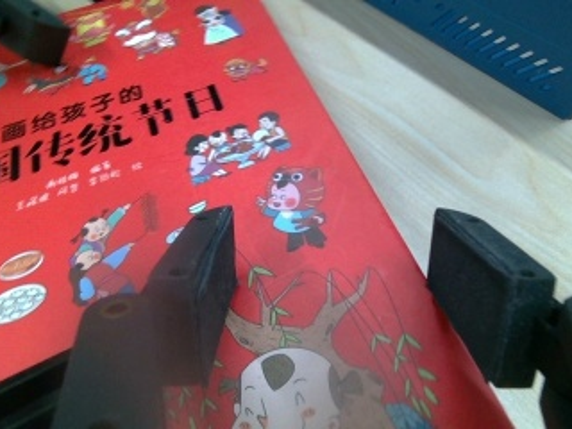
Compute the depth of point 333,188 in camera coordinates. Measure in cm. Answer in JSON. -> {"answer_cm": 11.5}
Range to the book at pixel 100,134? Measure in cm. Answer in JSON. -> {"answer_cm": 14.5}
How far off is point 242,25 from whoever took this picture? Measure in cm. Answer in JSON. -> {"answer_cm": 17.9}
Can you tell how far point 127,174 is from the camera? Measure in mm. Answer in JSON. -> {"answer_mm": 129}
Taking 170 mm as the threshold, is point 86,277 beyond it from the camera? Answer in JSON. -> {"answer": false}
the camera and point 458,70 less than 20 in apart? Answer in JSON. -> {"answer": true}
